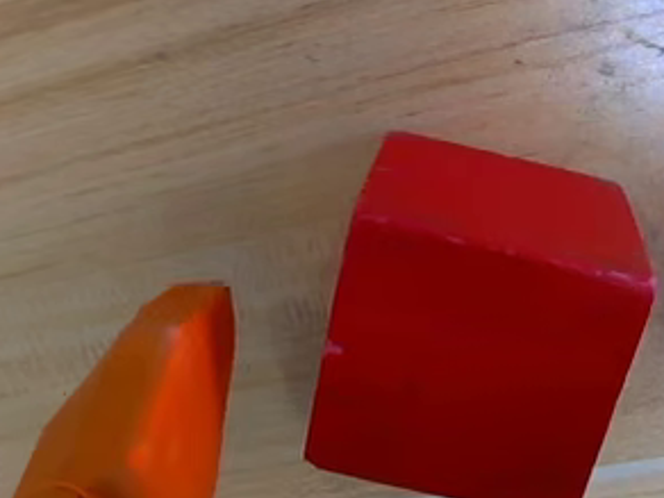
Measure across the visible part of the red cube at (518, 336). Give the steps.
True size ≈ 3.6 cm
Opposite edges: (337, 294), (629, 362)
Size in pixels = √((629 − 337)² + (362 − 294)²) = 300 px
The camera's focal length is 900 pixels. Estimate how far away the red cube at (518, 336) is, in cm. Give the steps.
Distance from the camera = focal length × true size / size in pixels = 900 × 3.6 / 300 = 10.8 cm
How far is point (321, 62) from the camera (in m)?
0.146
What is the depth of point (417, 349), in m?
0.109
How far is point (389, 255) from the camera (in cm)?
10.6
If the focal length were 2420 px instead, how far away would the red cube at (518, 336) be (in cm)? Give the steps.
Distance from the camera = focal length × true size / size in pixels = 2420 × 3.6 / 300 = 29.0 cm
